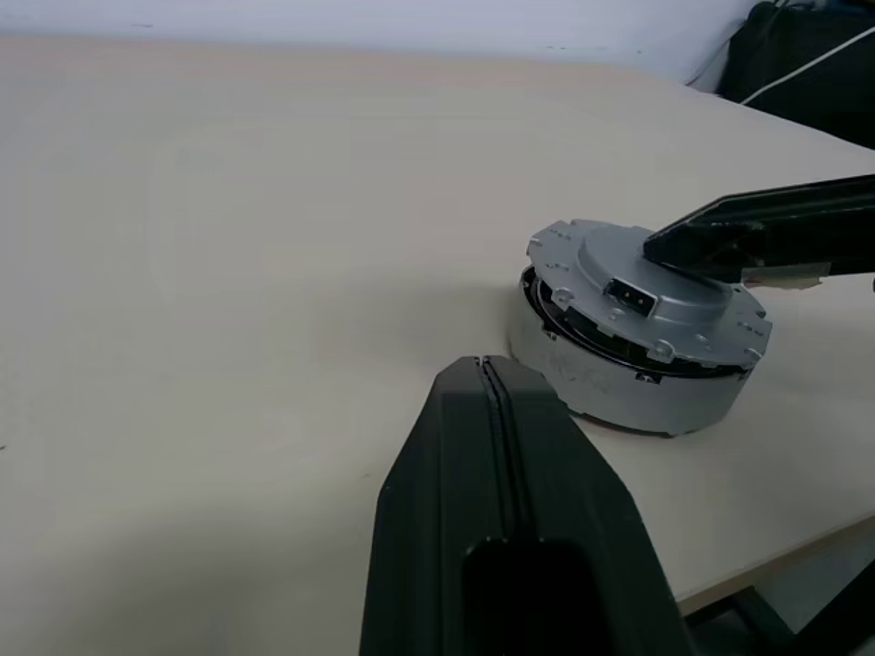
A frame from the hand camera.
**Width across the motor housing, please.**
~3.1 inches.

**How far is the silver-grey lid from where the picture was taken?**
~6.9 inches.

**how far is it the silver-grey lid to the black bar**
~1.6 inches.

